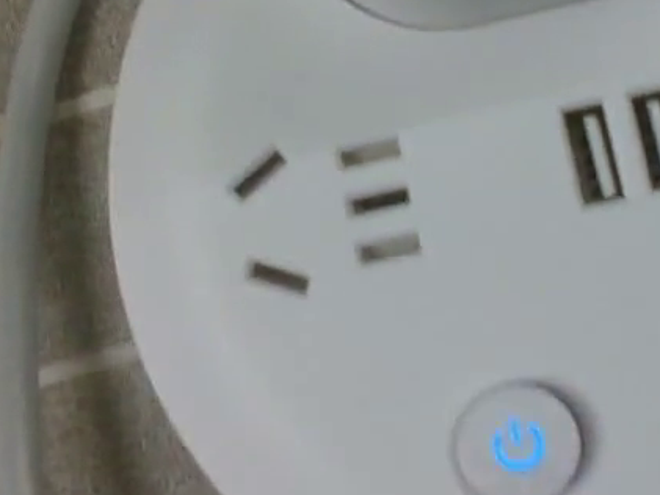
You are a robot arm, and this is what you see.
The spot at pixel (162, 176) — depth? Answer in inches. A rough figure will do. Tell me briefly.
From the lens, the spot at pixel (162, 176) is about 7 inches away.
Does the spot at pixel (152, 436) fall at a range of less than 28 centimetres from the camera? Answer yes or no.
yes
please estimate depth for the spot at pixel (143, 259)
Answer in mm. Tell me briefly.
The spot at pixel (143, 259) lies at roughly 182 millimetres from the camera.
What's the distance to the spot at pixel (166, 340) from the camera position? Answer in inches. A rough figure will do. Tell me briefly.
From the lens, the spot at pixel (166, 340) is about 7 inches away.
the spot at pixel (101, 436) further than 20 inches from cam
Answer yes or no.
no
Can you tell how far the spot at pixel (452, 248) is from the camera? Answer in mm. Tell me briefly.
The spot at pixel (452, 248) is at a depth of 172 millimetres.
